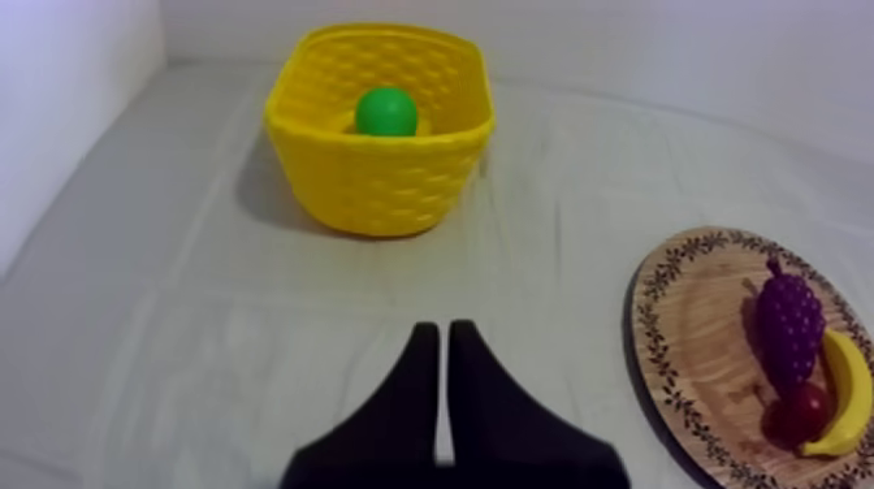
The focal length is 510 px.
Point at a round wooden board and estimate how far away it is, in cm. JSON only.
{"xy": [702, 273], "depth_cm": 44.7}
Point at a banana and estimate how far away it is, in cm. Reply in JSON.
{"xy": [842, 435], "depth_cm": 29.6}
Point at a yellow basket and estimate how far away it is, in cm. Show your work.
Position in the image: (377, 184)
Edges: (268, 130), (490, 130)
Apparent span = 490 - 268 = 222 px
Physical span ≈ 18.6 cm
Depth = focal length · physical span / apparent span = 510 · 18.6 / 222 = 42.7 cm
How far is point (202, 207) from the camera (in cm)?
49.9
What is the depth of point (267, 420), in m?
0.338
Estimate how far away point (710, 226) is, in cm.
51.0
